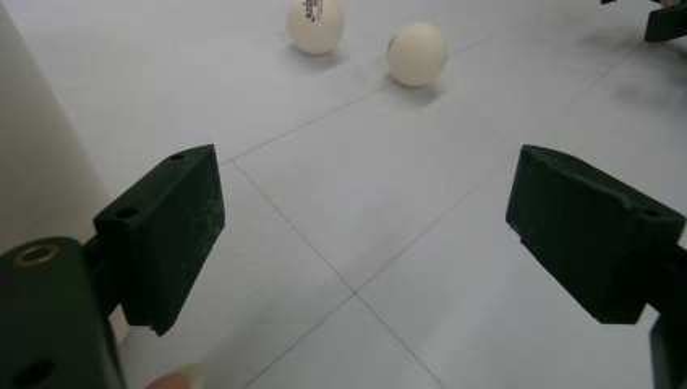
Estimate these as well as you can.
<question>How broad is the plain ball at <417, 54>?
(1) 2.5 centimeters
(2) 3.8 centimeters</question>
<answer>(2) 3.8 centimeters</answer>
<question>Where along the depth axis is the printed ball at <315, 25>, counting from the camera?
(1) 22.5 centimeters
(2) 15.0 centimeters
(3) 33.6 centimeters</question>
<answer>(1) 22.5 centimeters</answer>
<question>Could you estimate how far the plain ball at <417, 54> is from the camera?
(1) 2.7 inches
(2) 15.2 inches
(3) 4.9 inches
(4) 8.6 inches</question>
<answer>(4) 8.6 inches</answer>
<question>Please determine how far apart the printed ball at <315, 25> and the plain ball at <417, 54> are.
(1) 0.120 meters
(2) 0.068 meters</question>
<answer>(2) 0.068 meters</answer>
